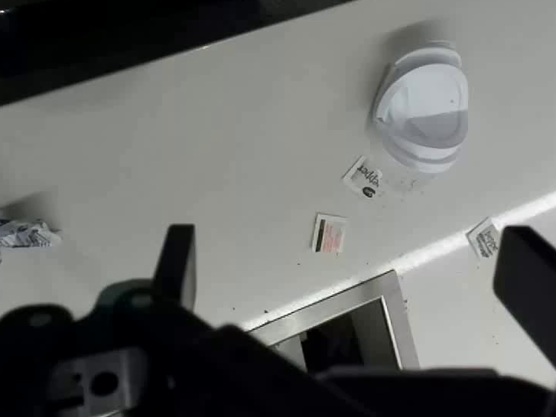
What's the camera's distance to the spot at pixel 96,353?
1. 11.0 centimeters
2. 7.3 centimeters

1

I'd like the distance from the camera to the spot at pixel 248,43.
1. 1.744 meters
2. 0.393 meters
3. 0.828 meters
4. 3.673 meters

2

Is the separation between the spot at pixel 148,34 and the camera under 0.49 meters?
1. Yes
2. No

2

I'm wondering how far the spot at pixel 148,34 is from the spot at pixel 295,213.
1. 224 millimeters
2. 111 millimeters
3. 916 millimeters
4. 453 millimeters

3

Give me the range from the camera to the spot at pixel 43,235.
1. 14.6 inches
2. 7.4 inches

1

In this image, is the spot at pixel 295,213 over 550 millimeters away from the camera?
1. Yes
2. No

2

